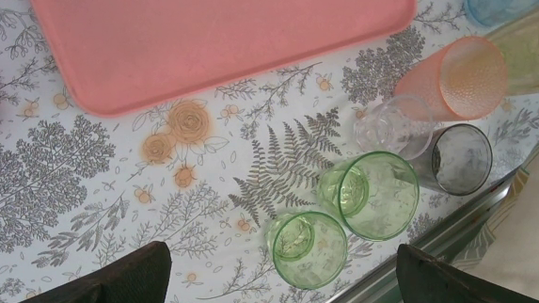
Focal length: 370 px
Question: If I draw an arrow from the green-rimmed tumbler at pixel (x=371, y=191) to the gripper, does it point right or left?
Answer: Left

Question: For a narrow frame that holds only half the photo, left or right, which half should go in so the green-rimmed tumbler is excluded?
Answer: Left

